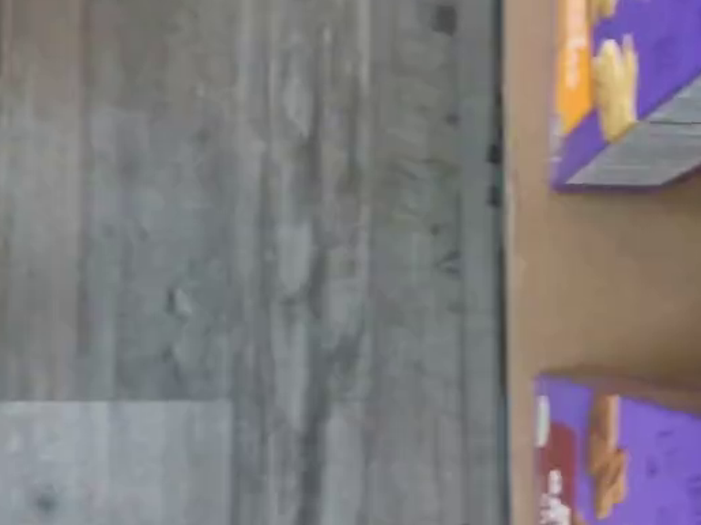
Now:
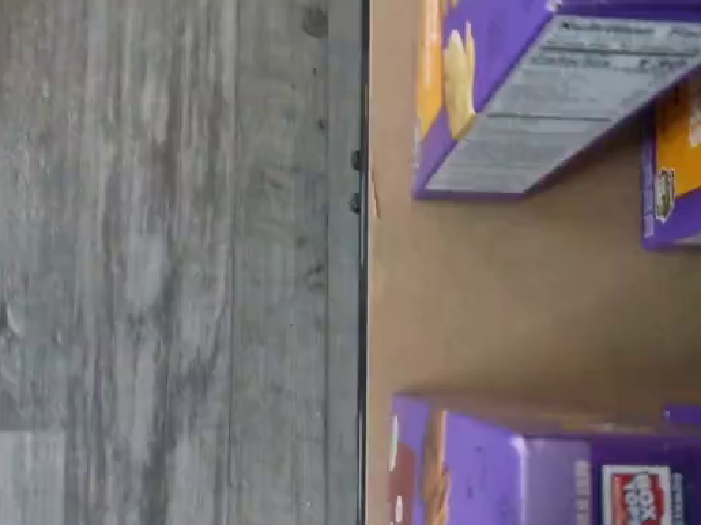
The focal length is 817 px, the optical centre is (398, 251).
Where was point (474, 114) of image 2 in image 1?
[635, 122]
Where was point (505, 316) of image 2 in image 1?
[641, 299]
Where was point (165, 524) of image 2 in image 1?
[320, 487]
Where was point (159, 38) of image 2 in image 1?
[302, 40]
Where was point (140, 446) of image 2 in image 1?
[296, 416]
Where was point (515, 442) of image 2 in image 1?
out of view
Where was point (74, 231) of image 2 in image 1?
[231, 222]
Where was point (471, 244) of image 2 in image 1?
[607, 231]
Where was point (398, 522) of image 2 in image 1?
[554, 494]
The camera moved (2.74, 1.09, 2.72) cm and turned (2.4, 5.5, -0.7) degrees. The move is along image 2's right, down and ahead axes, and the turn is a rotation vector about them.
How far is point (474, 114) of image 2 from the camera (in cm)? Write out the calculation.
Match in image 1: (635, 122)
Lens distortion: small
Without the rotation = (635, 122) rotated by (-2.4, -5.5, 0.7) degrees = (552, 162)
Shift in x = 552 - 474 = 78 px
Pixels from centre = 552 - 398 = 154 px
Depth = (focal length · move right - pixels from centre · move ahead) / shift = (817 · 2.74 - 154 · 2.72) / 78 = (2238.58 - 418.88) / 78 = 1819.7 / 78 = 23.3 cm
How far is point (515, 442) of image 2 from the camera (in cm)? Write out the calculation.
Match in image 1: out of view, so can't triangulate
Depth by eye ≈ 15.4 cm
